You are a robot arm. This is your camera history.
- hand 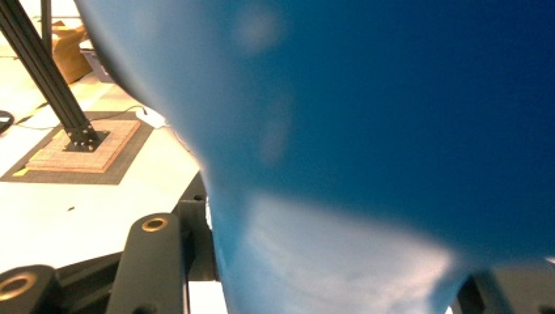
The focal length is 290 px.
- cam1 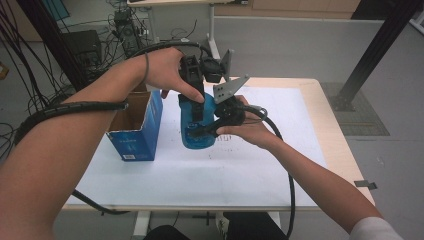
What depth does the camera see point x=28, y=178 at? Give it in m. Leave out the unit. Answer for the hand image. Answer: 1.36
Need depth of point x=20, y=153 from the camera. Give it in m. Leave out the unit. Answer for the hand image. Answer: 1.51
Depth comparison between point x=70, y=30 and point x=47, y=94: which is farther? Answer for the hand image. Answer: point x=70, y=30
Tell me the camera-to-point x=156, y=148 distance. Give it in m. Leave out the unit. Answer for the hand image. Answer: 1.49
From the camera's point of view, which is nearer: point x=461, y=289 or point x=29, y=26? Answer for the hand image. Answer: point x=461, y=289
